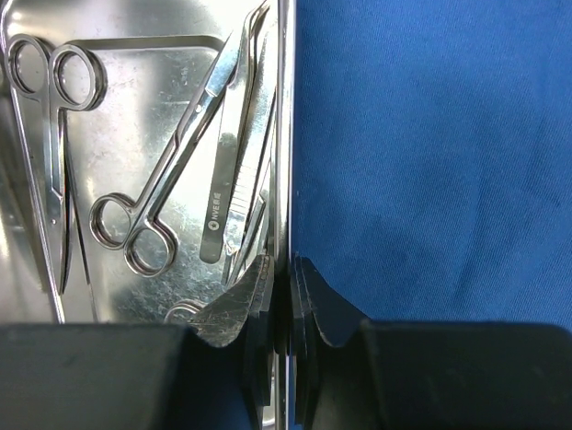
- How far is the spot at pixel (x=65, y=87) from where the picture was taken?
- The spot at pixel (x=65, y=87) has a depth from the camera of 6.8in.
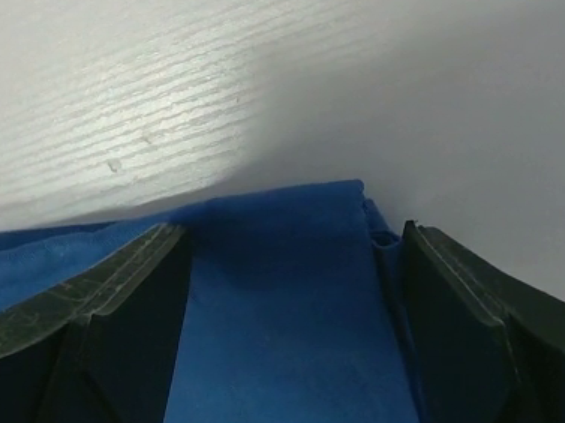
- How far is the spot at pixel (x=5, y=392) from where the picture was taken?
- The spot at pixel (x=5, y=392) has a depth from the camera of 2.3in.
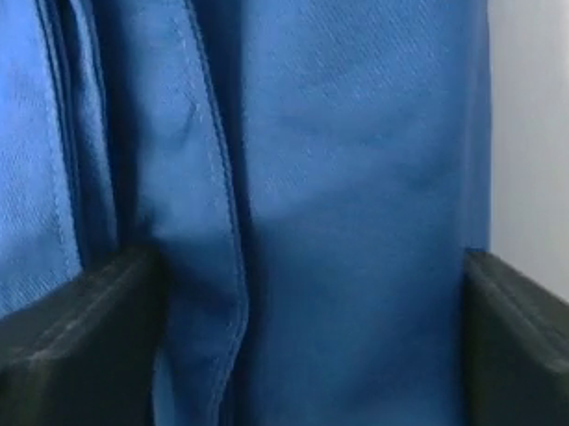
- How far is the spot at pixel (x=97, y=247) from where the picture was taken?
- The spot at pixel (x=97, y=247) has a depth from the camera of 5.3in.
